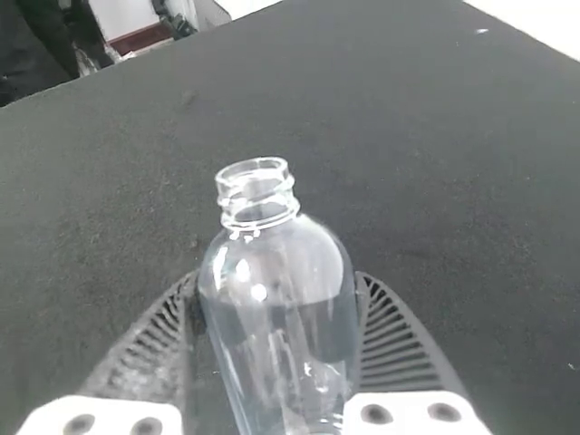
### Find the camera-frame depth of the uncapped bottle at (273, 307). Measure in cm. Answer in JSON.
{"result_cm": 10.9}

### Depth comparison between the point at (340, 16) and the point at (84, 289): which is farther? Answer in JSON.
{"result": "point at (340, 16)"}

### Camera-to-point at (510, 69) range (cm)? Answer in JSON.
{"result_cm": 32.1}

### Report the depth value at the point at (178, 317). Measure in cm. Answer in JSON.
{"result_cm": 10.9}

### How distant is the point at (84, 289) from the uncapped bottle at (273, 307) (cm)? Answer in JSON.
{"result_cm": 20.5}

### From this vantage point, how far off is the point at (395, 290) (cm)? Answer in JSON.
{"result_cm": 24.6}

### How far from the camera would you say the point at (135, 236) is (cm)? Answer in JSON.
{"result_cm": 28.4}

